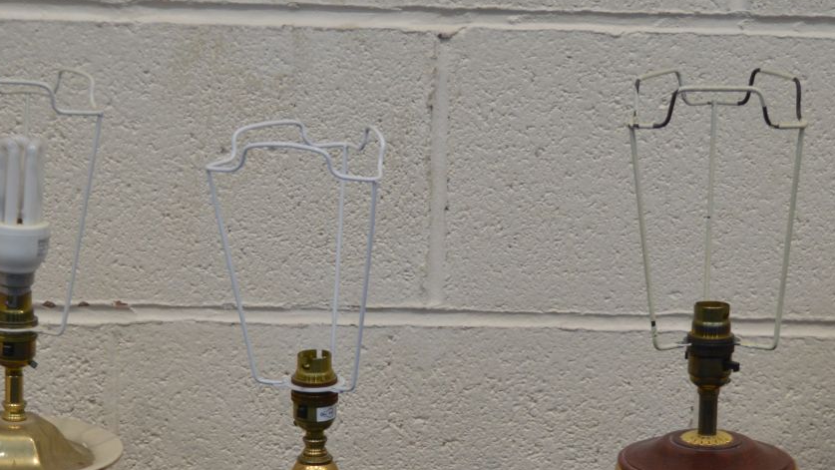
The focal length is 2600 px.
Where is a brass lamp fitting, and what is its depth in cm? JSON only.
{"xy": [314, 418], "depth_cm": 164.5}
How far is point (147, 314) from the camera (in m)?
1.807
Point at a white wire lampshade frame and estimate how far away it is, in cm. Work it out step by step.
Location: (714, 100)
Endpoints: (714, 85), (742, 348)
Span in the image = sqrt((742 - 714)^2 + (348 - 85)^2) = 264 px
True span: about 17.9 cm
Depth = focal length * true span / span in the image = 2600 * 17.9 / 264 = 176.3 cm
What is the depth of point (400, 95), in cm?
176.3
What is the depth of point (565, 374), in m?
1.817
